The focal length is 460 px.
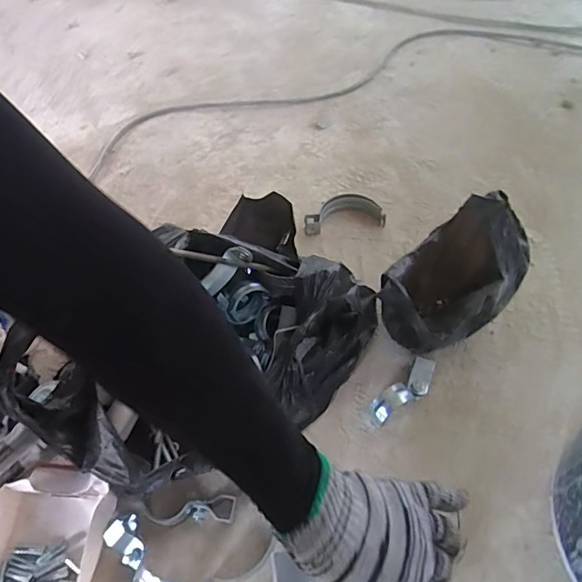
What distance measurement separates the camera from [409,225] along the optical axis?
28.22 inches

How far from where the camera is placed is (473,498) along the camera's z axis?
484mm

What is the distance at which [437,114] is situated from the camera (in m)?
0.902

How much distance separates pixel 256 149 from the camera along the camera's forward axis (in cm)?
85.5

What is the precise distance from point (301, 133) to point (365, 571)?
72.9 cm

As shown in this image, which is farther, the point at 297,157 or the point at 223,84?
the point at 223,84

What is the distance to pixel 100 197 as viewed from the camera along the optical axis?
0.258m

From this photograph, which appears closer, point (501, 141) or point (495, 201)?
point (495, 201)

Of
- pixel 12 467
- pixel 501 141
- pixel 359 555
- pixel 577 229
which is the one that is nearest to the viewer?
pixel 359 555

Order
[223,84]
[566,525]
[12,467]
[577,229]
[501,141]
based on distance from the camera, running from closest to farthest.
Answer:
[566,525]
[12,467]
[577,229]
[501,141]
[223,84]

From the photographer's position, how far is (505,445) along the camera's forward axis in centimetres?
51.6

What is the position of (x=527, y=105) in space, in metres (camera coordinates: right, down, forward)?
(0.436, -0.343, 0.850)

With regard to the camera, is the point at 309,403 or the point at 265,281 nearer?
the point at 309,403

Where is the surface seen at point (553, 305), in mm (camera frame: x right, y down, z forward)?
(354, 19, 622)

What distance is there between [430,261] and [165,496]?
1.343 ft

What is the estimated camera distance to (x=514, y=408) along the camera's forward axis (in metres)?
0.544

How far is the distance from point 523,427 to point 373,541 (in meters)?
0.272

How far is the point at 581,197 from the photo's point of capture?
75.1cm

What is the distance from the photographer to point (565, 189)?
30.02 inches

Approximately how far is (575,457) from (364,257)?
358mm

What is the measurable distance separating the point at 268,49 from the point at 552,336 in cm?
93.5

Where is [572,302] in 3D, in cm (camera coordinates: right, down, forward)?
(38.3, 1.6, 62.8)

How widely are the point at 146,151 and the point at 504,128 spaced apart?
67.7cm
